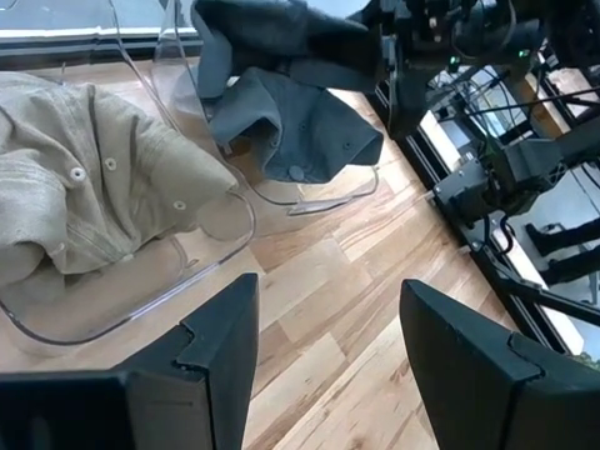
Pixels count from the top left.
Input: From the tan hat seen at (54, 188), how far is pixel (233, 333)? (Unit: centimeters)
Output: Around 21.1 centimeters, point to point.
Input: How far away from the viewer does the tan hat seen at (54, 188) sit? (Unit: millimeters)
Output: About 235 millimeters.
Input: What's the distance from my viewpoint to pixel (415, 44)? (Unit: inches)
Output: About 14.0 inches.
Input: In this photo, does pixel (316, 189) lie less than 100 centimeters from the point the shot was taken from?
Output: Yes.
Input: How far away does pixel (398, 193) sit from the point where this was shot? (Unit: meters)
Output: Somewhere near 0.647 meters.
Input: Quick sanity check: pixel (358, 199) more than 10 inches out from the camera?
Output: Yes.
